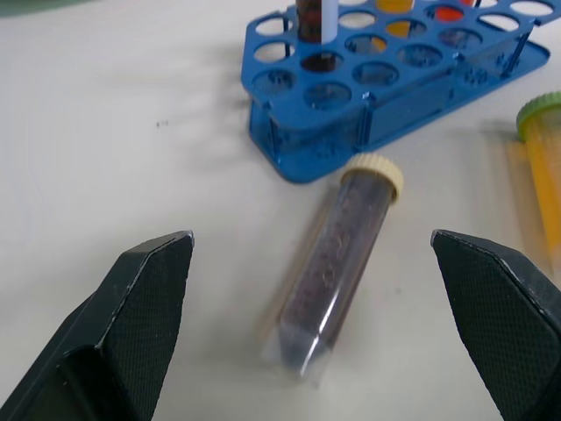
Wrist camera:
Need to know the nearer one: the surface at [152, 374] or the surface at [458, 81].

The surface at [152, 374].

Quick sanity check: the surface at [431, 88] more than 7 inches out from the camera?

Yes.

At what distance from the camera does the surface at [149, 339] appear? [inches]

2.8 inches.

